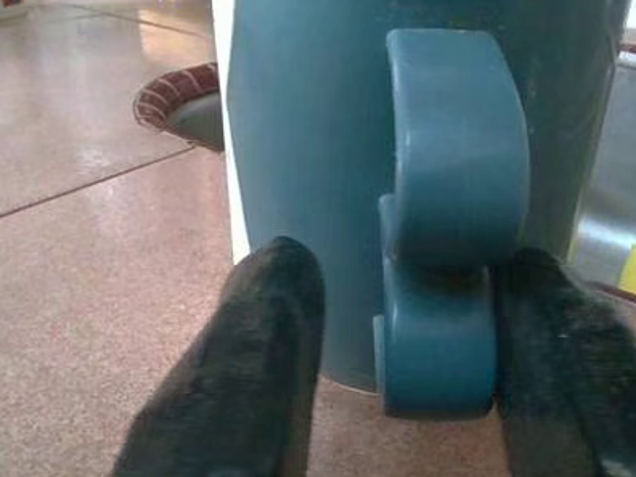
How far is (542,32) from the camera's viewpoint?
0.102m

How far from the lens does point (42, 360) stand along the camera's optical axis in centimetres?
16.1

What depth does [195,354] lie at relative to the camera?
0.073 m

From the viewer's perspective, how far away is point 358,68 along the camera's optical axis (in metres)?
0.104

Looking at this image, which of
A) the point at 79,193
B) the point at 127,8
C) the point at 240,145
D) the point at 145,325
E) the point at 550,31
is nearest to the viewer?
the point at 550,31

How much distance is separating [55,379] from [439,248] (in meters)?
0.111

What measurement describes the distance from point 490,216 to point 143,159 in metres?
0.216

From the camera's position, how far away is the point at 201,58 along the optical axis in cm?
41.5

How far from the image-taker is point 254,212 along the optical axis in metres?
0.137

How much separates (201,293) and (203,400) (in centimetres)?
12.1

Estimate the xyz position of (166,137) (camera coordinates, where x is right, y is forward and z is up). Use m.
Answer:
(-0.067, 0.292, 0.045)

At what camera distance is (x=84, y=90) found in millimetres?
354

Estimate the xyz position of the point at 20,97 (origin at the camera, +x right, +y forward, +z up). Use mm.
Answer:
(-154, 343, 73)

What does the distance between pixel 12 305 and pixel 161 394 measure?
130 mm

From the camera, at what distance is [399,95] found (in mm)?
85

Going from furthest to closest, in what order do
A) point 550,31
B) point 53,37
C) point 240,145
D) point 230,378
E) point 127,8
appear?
point 127,8 > point 53,37 > point 240,145 > point 550,31 > point 230,378

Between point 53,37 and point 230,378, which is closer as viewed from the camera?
point 230,378

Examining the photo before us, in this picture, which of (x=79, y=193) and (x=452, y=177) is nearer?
(x=452, y=177)

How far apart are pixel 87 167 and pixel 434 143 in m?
0.213

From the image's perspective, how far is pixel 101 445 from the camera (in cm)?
13.7

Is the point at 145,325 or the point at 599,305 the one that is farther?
the point at 145,325

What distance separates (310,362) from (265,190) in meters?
0.055

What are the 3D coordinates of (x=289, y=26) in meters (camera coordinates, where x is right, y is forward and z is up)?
(-0.005, 0.107, 0.035)
